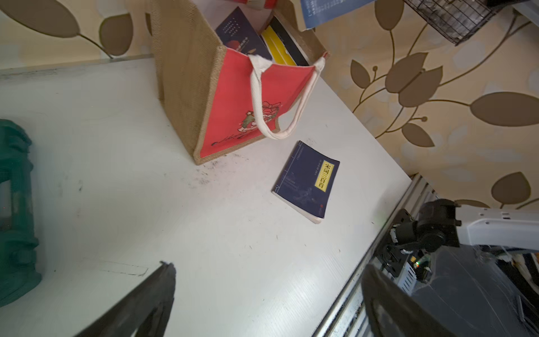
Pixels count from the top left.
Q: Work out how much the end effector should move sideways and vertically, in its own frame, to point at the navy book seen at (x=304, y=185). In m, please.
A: right by 0.09 / down by 0.16
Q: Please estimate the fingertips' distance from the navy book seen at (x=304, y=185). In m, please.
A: 0.38
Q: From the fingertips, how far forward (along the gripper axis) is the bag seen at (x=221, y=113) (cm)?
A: 26
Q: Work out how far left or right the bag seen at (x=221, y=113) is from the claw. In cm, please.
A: left by 8
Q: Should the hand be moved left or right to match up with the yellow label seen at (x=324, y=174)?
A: right
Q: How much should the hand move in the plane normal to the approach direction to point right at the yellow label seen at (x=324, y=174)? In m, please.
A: right by 0.15 / down by 0.15
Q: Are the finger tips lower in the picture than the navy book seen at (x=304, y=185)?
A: yes
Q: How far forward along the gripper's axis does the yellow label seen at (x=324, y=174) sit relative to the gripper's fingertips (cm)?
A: 38
